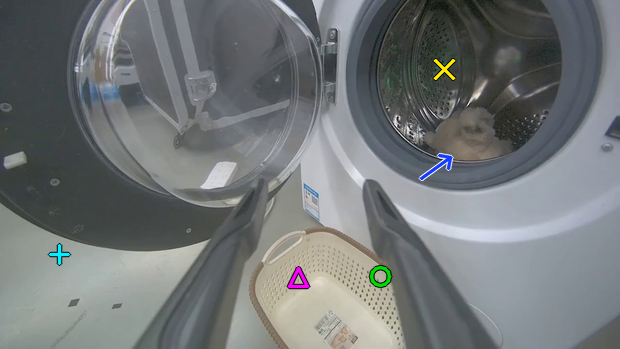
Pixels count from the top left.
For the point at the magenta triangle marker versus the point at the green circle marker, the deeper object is the point at the magenta triangle marker.
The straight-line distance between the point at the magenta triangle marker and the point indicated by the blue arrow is 44.1 centimeters.
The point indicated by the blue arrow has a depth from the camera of 50.2 centimeters.
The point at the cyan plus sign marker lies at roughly 68.5 centimeters from the camera.
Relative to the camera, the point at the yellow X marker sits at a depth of 64.7 centimeters.
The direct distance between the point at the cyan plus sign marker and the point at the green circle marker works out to 93.5 centimeters.
